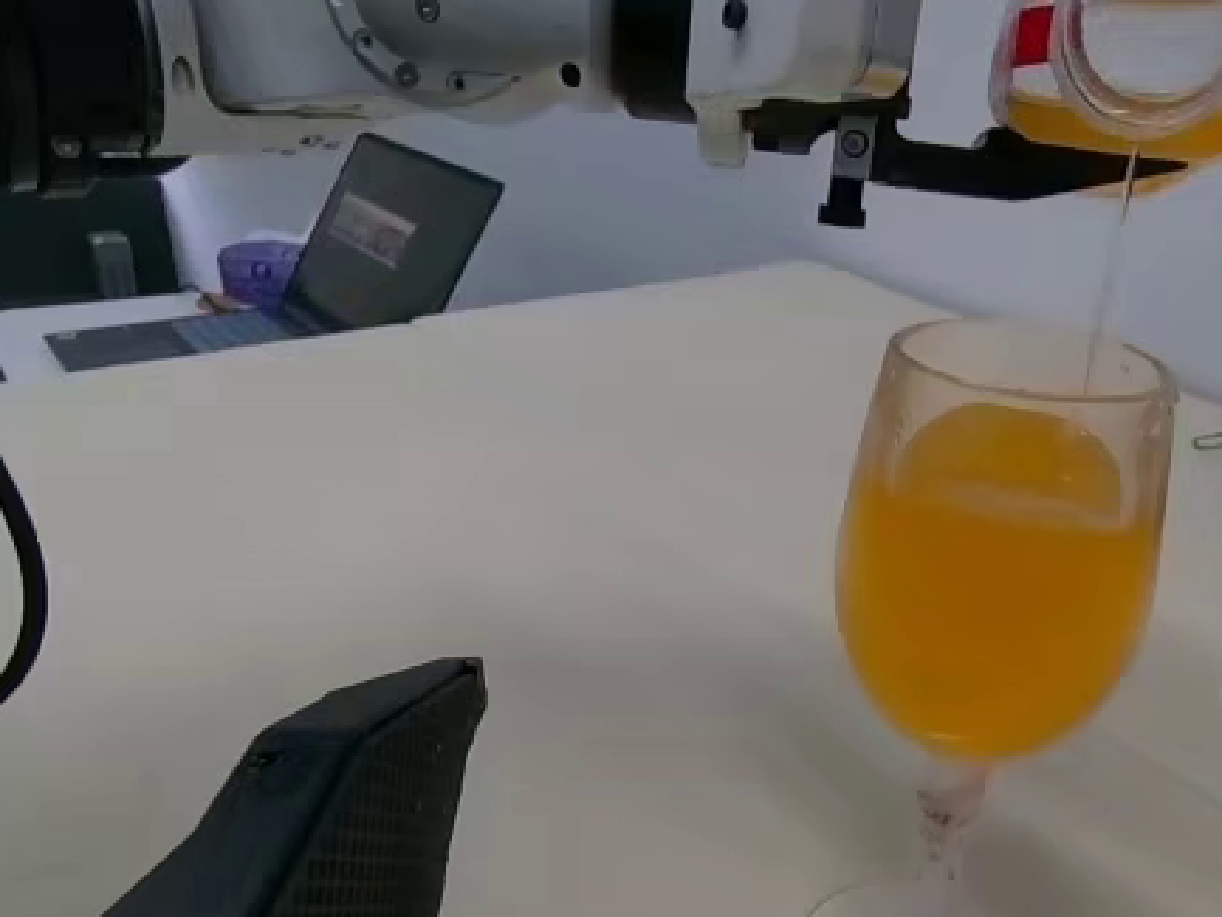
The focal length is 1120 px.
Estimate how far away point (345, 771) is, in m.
0.074
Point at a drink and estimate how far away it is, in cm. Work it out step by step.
Pixel: (994, 551)
Opposite edges: (842, 560), (1146, 607)
Size in the image = sqrt((1146 - 842)^2 + (607 - 560)^2) = 308 px
True size ≈ 6.5 cm
Distance = focal length * true size / size in the image = 1120 * 6.5 / 308 = 23.6 cm
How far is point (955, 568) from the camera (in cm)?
22.3
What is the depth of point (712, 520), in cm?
51.8
